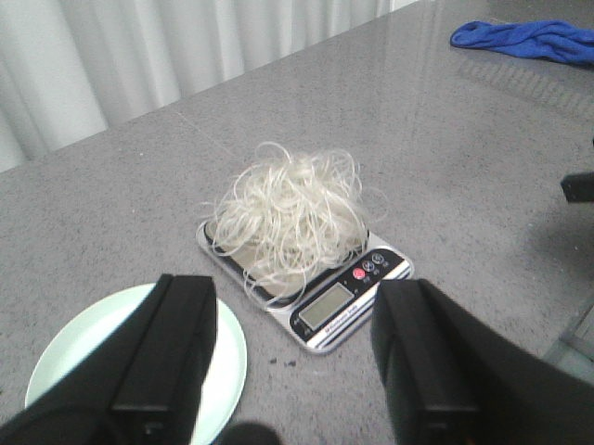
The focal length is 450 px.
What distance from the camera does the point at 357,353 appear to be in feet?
1.369

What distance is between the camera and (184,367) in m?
0.082

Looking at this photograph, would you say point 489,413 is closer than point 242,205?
Yes

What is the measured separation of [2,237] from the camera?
1.789 ft

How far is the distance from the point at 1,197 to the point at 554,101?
0.816 metres

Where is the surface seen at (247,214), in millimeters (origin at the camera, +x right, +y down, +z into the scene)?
(-50, 12, 446)

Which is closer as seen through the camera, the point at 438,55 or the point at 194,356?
the point at 194,356

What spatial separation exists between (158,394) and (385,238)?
463 mm

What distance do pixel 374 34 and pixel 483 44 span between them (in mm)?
211

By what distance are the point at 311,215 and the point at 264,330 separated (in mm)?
121

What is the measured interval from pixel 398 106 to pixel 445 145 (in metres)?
0.120

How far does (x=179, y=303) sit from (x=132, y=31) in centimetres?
67.5

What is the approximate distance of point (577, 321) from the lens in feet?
1.444

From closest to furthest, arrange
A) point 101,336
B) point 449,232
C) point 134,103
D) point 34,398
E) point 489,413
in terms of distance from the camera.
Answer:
point 489,413
point 34,398
point 101,336
point 449,232
point 134,103

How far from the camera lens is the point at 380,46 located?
0.893 m

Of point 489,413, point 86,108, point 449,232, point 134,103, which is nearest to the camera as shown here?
point 489,413

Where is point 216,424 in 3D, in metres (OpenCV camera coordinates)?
(-0.064, 0.174, 0.359)

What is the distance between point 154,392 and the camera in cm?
7.5

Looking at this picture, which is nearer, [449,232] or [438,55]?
[449,232]

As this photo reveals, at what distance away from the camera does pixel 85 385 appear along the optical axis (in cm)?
7.4

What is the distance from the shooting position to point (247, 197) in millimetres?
443

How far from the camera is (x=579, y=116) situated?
2.260 feet

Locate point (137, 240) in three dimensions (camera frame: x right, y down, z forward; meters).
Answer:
(-0.187, 0.045, 0.533)
